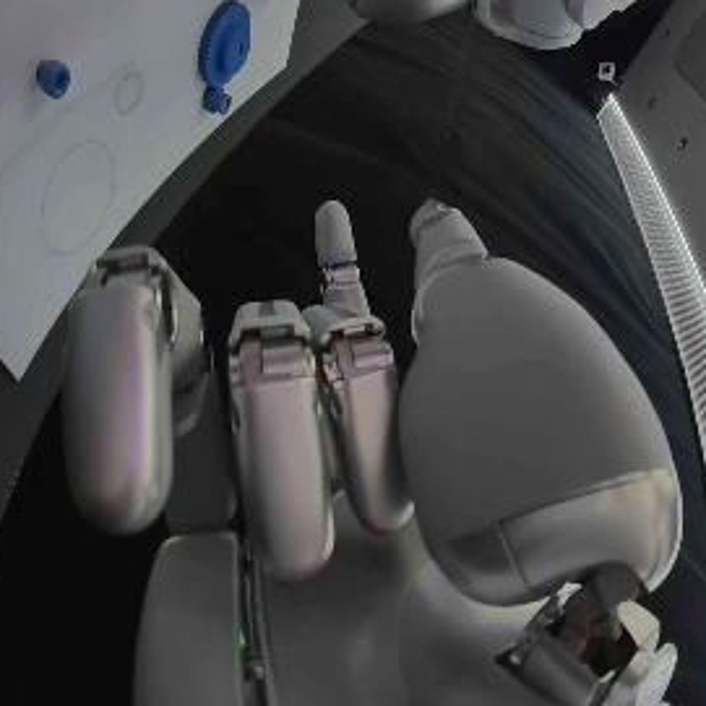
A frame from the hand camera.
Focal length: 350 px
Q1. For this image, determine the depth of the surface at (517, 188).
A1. 121 cm or so.

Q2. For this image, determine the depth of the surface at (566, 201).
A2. 133 cm or so.

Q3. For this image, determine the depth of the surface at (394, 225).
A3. 89 cm or so.

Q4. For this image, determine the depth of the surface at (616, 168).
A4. 194 cm or so.

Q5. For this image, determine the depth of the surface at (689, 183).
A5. 127 cm or so.

